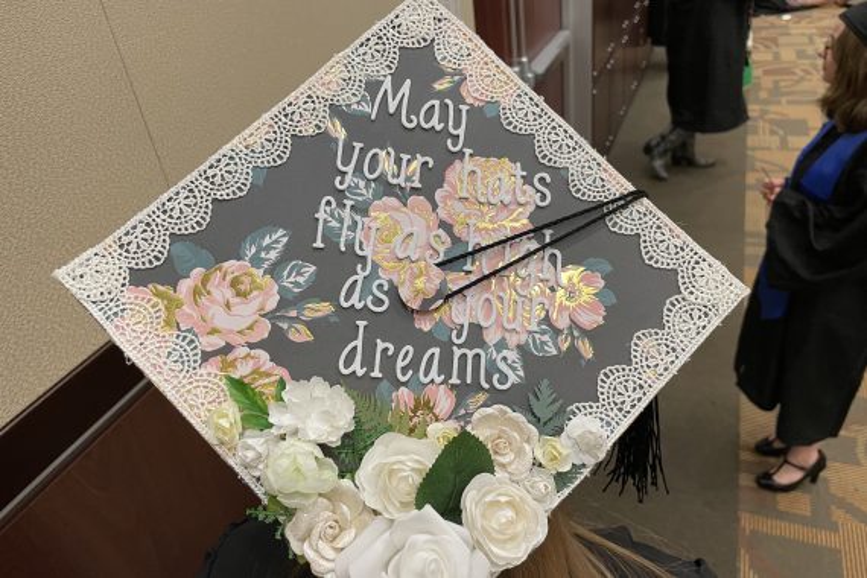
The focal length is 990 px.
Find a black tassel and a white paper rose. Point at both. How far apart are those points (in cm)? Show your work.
Black tassel: pixel (638, 455), depth ≈ 58.4 cm
White paper rose: pixel (502, 519), depth ≈ 42.0 cm
Offset in the image plane ≈ 9.1 cm
Depth offset = 58.4 − 42.0 = 16.4 cm
Straight-line distance = √(offset in the image plane² + depth offset²) = √(9.1² + 16.4²) = 18.8 cm
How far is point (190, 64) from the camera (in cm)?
67.2
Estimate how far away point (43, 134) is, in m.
0.575
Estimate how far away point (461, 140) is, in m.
0.543
